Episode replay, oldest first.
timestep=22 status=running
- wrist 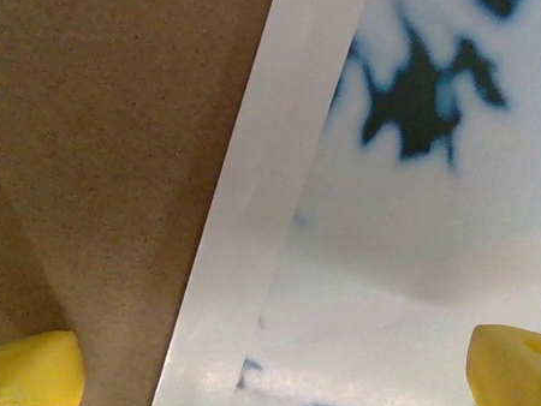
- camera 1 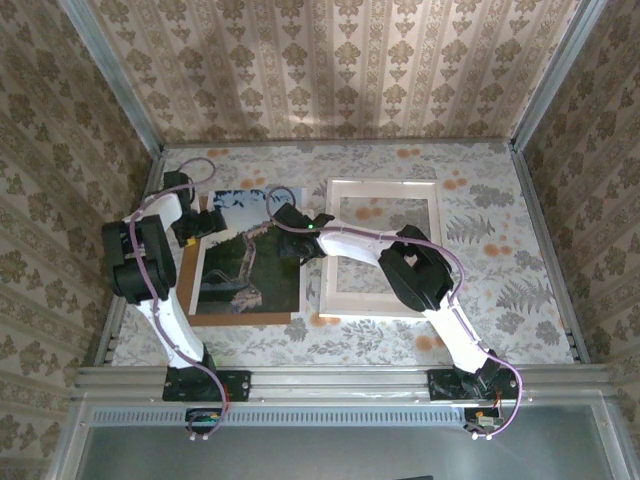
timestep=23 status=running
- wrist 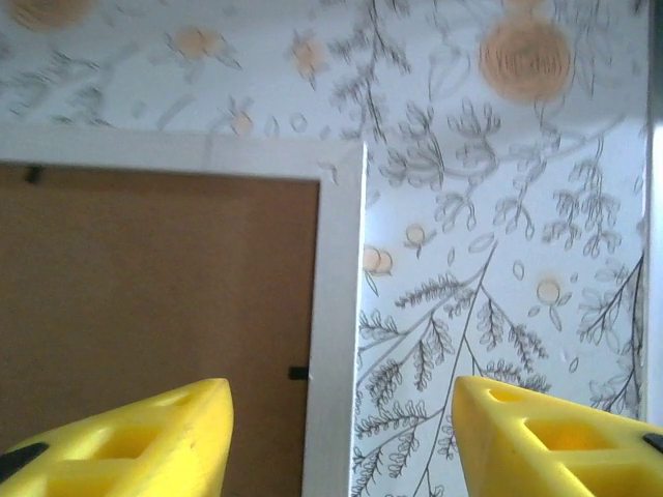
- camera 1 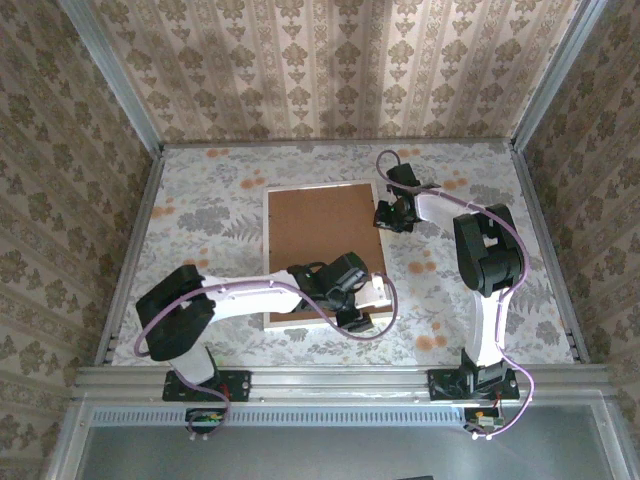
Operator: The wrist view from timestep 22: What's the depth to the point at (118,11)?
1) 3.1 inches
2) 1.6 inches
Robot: 1
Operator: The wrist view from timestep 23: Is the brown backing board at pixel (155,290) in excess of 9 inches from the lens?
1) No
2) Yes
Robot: 1
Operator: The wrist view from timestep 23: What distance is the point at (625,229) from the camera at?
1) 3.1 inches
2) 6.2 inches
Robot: 2
